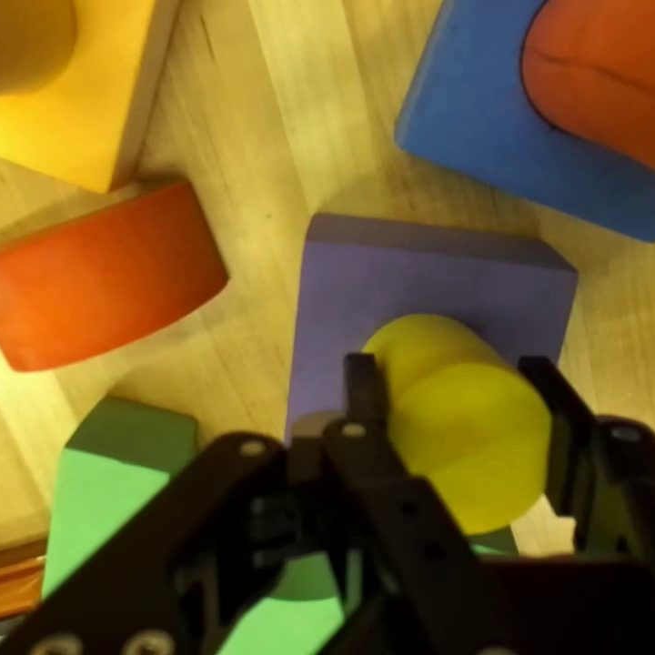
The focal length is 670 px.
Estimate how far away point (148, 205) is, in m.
0.20
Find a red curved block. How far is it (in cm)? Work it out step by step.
Location: (81, 287)
Edge pixels: (73, 220), (120, 344)
Size in pixels = sqrt((120 - 73)^2 + (344 - 220)^2) = 133 px
Physical size ≈ 3.7 cm
Distance from the camera = focal length * physical size / size in pixels = 670 * 3.7 / 133 = 18.6 cm
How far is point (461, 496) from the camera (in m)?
0.15
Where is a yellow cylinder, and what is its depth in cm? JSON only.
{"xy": [469, 421], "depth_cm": 14.3}
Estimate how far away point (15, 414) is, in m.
0.25
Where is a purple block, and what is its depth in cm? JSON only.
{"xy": [388, 269], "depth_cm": 18.7}
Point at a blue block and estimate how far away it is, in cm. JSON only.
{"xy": [473, 128], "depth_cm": 17.0}
